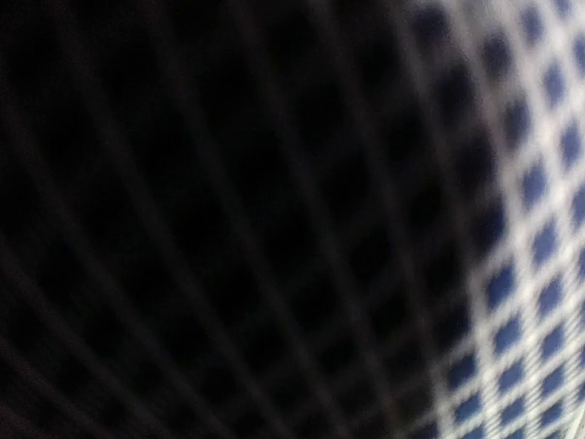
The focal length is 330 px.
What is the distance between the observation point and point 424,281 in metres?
0.04

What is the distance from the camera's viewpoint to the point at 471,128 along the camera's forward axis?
0.133ft

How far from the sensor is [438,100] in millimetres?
40

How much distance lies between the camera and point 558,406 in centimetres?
4.6

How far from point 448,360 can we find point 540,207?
0.03 metres

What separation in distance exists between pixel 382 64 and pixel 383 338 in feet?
0.13

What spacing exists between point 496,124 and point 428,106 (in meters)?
0.01

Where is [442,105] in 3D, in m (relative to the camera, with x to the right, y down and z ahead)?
(0.021, -0.016, 0.040)

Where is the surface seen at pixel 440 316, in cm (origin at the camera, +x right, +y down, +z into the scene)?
(2.3, 1.5, 4.6)

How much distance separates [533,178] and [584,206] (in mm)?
12

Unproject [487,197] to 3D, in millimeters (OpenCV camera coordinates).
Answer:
(29, -4, 43)

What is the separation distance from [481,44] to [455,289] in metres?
0.04

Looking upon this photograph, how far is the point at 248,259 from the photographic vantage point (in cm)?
4.1

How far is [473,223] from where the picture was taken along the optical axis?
4.4 centimetres

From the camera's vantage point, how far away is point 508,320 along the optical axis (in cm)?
4.7

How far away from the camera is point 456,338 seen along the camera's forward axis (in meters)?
0.05

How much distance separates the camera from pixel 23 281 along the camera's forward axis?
0.115ft

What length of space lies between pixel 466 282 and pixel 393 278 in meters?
0.01
